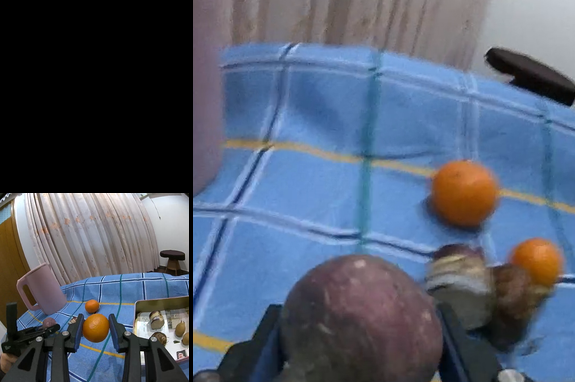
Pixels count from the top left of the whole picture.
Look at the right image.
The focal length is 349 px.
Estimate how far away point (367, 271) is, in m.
0.095
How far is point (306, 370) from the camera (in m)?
0.086
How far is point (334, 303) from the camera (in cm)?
8.7
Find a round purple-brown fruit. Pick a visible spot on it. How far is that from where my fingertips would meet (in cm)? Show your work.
Where the fingertips would meet: pixel (359, 315), depth ≈ 13.1 cm
Round purple-brown fruit: pixel (361, 342), depth ≈ 8.3 cm
Forward = object depth - fingertip depth = 8.3 - 13.1 = -4.8 cm
Right of the fingertips ≈ 0.1 cm
Down from the fingertips ≈ -0.6 cm
Straight-line distance = √(forward² + right² + down²) = √((-4.8)² + 0.1² + (-0.6)²) = 4.8 cm
